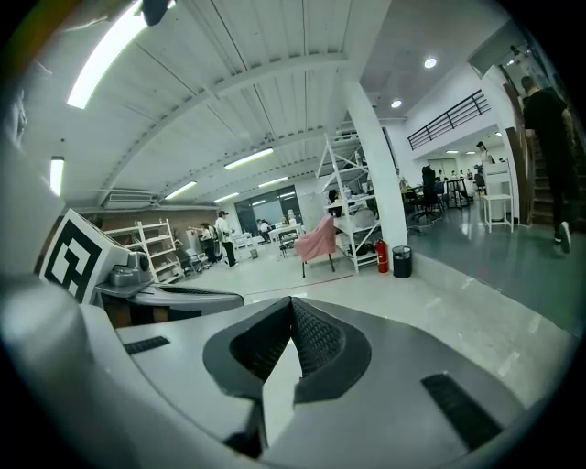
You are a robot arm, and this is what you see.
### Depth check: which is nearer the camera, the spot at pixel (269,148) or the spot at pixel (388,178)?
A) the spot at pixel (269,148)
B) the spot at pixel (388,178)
B)

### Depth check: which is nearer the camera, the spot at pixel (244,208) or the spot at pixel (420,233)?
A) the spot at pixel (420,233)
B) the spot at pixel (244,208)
A)

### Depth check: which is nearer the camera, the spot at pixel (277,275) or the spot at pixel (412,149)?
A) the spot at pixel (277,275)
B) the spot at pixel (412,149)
A)

